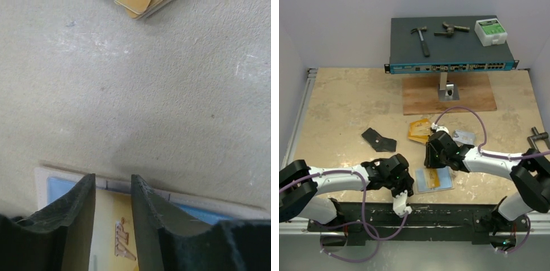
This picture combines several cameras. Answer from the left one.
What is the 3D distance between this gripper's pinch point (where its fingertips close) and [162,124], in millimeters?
47

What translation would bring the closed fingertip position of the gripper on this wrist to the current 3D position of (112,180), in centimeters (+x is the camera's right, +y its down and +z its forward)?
(-0.2, 0.3, 2.2)

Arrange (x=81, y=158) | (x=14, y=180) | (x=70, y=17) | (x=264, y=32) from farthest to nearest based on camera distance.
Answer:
(x=14, y=180) → (x=81, y=158) → (x=70, y=17) → (x=264, y=32)

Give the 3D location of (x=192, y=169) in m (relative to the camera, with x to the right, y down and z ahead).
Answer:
(0.035, 0.021, 0.155)

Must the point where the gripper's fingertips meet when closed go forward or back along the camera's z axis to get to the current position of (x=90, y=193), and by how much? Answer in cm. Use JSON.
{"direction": "back", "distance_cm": 3.4}

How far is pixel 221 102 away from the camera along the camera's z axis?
14.1cm

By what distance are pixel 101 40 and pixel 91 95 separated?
3.4cm

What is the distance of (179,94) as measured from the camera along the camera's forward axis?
146 mm

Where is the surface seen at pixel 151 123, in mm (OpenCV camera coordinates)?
(10, -7, 154)

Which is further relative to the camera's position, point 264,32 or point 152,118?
point 152,118

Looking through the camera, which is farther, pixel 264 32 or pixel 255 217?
pixel 255 217

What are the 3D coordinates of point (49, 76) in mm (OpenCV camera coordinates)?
(-59, -41, 163)

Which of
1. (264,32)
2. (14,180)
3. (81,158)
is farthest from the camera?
(14,180)

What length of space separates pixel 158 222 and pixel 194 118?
8.5cm

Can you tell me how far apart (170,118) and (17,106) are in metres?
0.112

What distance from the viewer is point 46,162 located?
0.181 m

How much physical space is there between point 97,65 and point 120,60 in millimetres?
15

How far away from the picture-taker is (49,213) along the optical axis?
0.081 meters

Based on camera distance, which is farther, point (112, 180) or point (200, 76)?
point (112, 180)

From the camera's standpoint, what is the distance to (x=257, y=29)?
12.8 cm

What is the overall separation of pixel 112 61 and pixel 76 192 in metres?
0.085

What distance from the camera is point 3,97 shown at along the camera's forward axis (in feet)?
0.580

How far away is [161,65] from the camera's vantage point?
0.144 metres

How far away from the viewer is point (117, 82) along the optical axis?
153 millimetres

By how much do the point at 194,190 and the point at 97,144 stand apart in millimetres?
70

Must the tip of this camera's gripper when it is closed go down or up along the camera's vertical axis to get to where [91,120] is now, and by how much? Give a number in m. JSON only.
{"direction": "up", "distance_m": 0.038}

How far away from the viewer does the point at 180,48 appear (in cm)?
13.9
